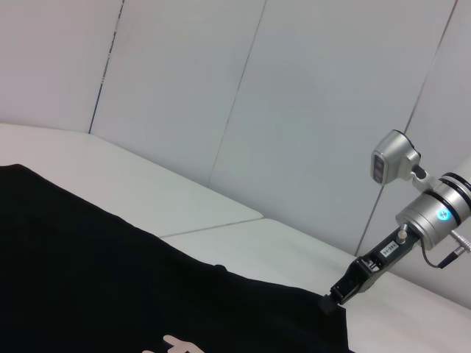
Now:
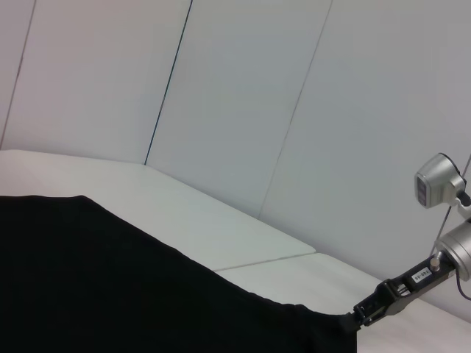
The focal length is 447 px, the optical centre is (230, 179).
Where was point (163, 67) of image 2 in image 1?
[106, 29]
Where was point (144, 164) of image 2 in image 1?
[89, 133]
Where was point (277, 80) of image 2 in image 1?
[225, 45]
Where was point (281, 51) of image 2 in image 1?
[228, 15]
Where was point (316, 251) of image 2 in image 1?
[263, 216]
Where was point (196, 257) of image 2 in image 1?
[141, 225]
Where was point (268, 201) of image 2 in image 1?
[217, 169]
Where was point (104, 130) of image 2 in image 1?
[43, 96]
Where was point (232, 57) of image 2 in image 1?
[178, 20]
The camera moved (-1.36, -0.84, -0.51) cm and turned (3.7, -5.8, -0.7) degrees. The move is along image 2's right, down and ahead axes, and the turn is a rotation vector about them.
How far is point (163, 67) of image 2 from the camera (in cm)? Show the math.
Match in image 1: (106, 29)
Lens distortion: small
With the camera's turn undone = (106, 29) rotated by (-3.7, 5.8, 0.7) degrees = (157, 62)
Parallax in x = 157 - 163 = -6 px, too small to triangulate
Depth ≈ 115.6 cm
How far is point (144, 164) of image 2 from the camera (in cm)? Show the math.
Match in image 1: (89, 133)
Lens distortion: small
With the camera's turn undone = (89, 133) rotated by (-3.7, 5.8, 0.7) degrees = (138, 161)
Parallax in x = 138 - 144 = -6 px, too small to triangulate
Depth ≈ 121.5 cm
